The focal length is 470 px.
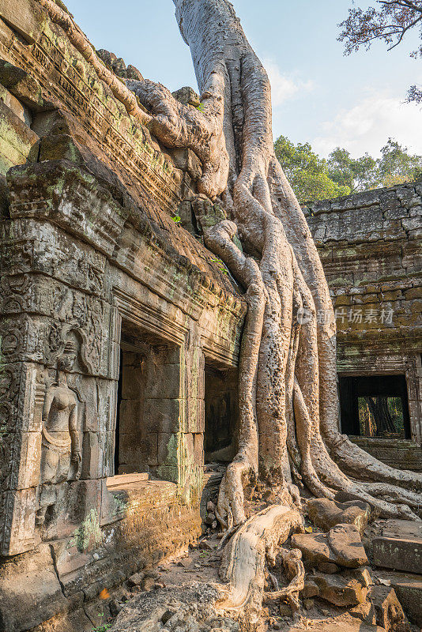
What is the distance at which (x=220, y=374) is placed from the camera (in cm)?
571

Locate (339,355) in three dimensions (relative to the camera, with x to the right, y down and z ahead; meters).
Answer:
(2.14, 0.66, 7.86)

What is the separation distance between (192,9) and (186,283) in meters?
9.23

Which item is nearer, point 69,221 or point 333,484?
point 69,221

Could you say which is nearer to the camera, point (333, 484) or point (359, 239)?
point (333, 484)

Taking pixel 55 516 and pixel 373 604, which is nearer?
pixel 55 516

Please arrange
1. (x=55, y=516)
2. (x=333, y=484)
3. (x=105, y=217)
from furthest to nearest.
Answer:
(x=333, y=484), (x=105, y=217), (x=55, y=516)

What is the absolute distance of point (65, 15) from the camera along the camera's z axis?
379 centimetres

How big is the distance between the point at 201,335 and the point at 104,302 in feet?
5.66

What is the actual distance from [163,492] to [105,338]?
1.35m

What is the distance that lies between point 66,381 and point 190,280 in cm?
170

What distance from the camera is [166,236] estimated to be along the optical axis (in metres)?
3.88

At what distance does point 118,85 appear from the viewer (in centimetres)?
452

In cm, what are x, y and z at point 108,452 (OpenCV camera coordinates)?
(-59, 78, 270)

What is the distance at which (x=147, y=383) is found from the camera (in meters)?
3.91

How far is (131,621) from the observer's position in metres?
2.08

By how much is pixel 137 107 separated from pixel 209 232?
62.4 inches

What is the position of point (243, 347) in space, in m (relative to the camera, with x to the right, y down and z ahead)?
(0.36, 0.35, 5.36)

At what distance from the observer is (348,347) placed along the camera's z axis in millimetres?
7816

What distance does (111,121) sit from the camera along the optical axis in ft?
14.0

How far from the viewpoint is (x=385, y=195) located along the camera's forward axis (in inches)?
346

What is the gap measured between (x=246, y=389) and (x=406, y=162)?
18.0 meters

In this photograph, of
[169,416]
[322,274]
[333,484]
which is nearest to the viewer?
[169,416]
